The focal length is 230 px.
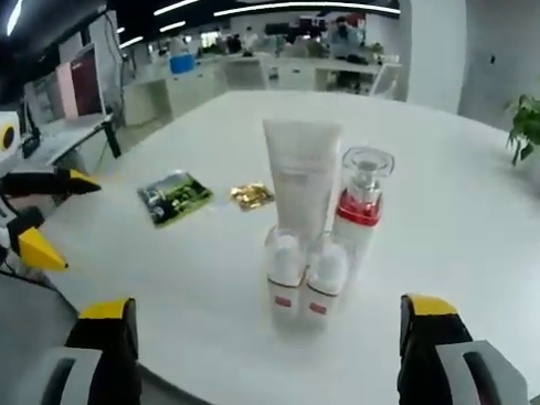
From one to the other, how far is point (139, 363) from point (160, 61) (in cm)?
363.8

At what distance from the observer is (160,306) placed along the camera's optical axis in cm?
24.8

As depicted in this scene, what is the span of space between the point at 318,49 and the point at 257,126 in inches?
162.20

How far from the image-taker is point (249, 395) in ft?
0.546

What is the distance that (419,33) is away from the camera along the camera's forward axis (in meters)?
1.642

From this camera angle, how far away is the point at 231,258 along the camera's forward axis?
0.305 meters

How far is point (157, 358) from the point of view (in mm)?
194

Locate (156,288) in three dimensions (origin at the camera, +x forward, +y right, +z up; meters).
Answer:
(0.268, -0.149, -0.114)

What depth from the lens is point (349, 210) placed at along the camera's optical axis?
0.577 feet

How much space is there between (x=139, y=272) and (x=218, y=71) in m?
2.595

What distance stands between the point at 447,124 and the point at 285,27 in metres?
4.790

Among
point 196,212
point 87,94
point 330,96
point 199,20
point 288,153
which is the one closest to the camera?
point 288,153

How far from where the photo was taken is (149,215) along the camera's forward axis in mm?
386

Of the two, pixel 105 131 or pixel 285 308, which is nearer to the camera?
pixel 285 308

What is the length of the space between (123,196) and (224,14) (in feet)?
17.732

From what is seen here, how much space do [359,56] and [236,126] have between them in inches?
105.21

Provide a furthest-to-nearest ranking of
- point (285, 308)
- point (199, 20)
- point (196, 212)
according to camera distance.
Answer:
point (199, 20) > point (196, 212) > point (285, 308)

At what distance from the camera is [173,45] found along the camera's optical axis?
3720mm

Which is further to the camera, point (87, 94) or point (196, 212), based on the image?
point (87, 94)

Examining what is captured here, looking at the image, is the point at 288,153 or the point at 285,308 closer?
the point at 288,153

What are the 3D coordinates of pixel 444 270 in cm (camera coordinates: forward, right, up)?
(24.8, 24.2, -9.6)

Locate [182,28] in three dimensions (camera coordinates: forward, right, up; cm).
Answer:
(391.8, -195.5, 391.9)

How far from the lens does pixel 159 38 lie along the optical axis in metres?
3.902
